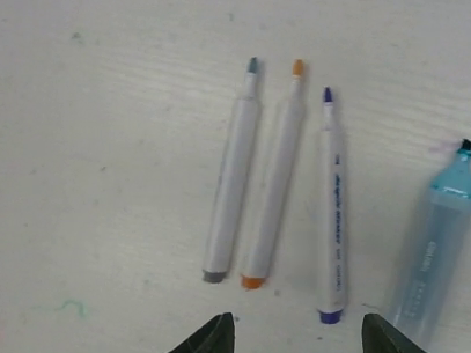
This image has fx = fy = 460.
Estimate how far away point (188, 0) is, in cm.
22.3
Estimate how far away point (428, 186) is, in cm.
20.8
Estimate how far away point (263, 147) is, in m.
0.223
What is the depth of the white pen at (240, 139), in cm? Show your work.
True size ≈ 11.3 cm
Endpoints: (212, 283), (256, 58)
Size in the image = sqrt((256 - 212)^2 + (283 - 58)^2) = 229 px
Depth = focal length * true size / size in the image = 460 * 11.3 / 229 = 22.7 cm
